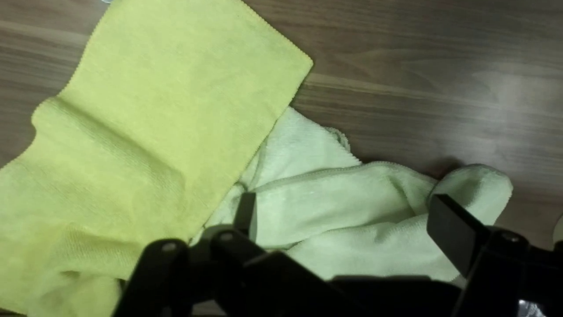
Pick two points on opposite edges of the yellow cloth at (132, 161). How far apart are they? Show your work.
Actual size: about 15.4 cm
Opposite edges: (46, 100), (208, 216)
Size in the image = sqrt((208 - 46)^2 + (216 - 100)^2) = 199 px
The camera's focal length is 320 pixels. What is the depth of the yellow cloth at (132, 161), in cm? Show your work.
Depth = focal length * actual size / size in the image = 320 * 15.4 / 199 = 24.8 cm
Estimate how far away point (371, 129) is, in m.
0.296
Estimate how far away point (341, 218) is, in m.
0.294
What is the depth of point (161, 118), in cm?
27.2
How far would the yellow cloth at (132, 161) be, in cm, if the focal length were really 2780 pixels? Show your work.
Depth = focal length * actual size / size in the image = 2780 * 15.4 / 199 = 215.1 cm
